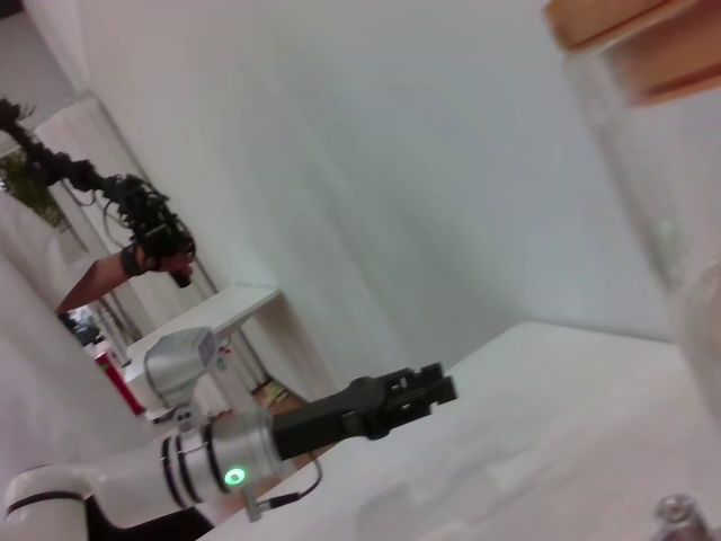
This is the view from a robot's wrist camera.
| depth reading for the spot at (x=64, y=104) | 329.0 centimeters |
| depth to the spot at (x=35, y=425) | 111.4 centimeters |
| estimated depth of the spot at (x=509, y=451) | 60.1 centimeters |
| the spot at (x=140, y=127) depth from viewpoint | 254.6 centimeters |
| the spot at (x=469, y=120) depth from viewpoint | 74.3 centimeters |
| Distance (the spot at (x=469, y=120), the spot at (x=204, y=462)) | 46.1 centimeters |
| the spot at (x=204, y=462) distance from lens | 46.6 centimeters |
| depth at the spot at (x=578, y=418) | 60.1 centimeters |
